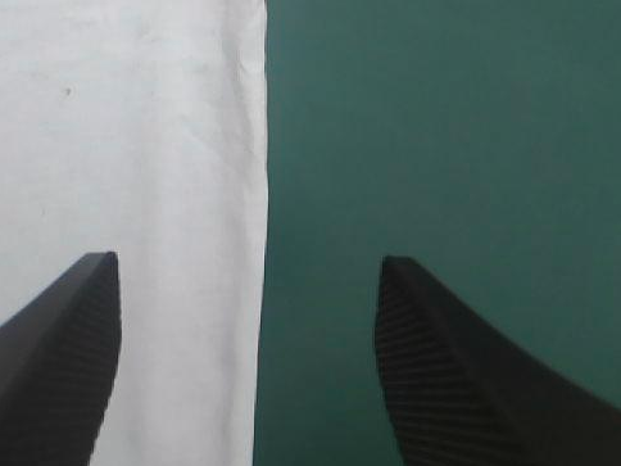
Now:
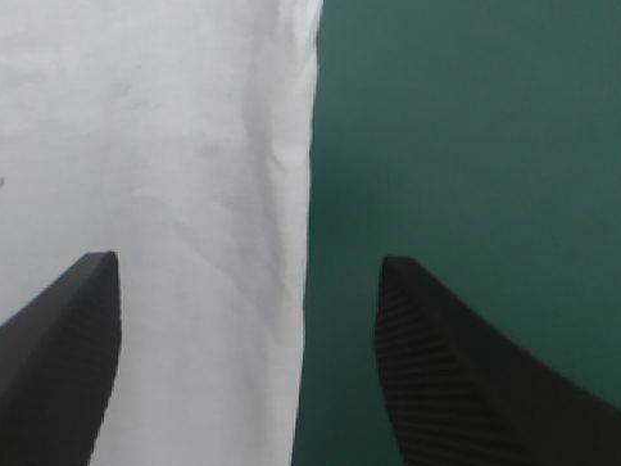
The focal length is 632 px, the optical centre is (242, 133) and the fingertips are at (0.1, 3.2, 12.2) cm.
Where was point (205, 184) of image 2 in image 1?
[199, 90]
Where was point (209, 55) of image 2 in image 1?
[198, 7]
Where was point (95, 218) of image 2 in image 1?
[129, 114]
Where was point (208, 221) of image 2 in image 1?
[202, 114]
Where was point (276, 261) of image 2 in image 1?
[247, 136]
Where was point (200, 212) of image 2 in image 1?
[197, 108]
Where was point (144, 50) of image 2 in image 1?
[157, 6]
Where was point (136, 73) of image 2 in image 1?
[153, 20]
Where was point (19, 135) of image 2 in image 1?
[80, 61]
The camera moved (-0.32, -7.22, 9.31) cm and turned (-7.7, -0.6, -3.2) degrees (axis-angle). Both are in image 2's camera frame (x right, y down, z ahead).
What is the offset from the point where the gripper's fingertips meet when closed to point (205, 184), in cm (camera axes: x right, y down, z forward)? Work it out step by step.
In image 1: (199, 90)
Lens distortion: small
Corrected for the turn = (199, 90) rotated by (7.7, 0.6, 3.2) degrees = (210, 1)
Parallax in y = 1 − 184 = -183 px
Pixels from centre = 1 − 133 = -132 px
Depth = (focal length × move down − pixels from centre × move ahead) / parallax = (632 × (-7.22) − (-132) × 9.31) / (-183) = (-4563.04 − (-1228.92)) / (-183) = -3334.12 / (-183) = 18.2 cm
Right of the camera = (x − centre x) × depth / focal length = (205 − 242) × 18.2 / 632 = -1.1 cm
Down from the camera = (y − centre y) × depth / focal length = (184 − 133) × 18.2 / 632 = 1.5 cm
Offset = (right, down, depth) − fingertips = (-1.1, 1.5, 18.2) − (0.1, 3.2, 12.2) = (-1.2, -1.7, 6.0) cm
Between the fingers? no
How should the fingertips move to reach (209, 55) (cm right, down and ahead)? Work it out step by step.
In image 1: (198, 7)
Lens distortion: small
Corrected for the turn = (198, 7) rotated by (7.7, 0.6, 3.2) degrees = (213, -86)
Parallax in y = -86 − 55 = -141 px
Pixels from centre = -86 − 133 = -219 px
Depth = (focal length × move down − pixels from centre × move ahead) / parallax = (632 × (-7.22) − (-219) × 9.31) / (-141) = (-4563.04 − (-2038.89)) / (-141) = -2524.15 / (-141) = 17.9 cm
Right of the camera = (x − centre x) × depth / focal length = (209 − 242) × 17.9 / 632 = -0.9 cm
Down from the camera = (y − centre y) × depth / focal length = (55 − 133) × 17.9 / 632 = -2.2 cm
Offset = (right, down, depth) − fingertips = (-0.9, -2.2, 17.9) − (0.1, 3.2, 12.2) = (-1.0, -5.4, 5.7) cm
Between the fingers? no
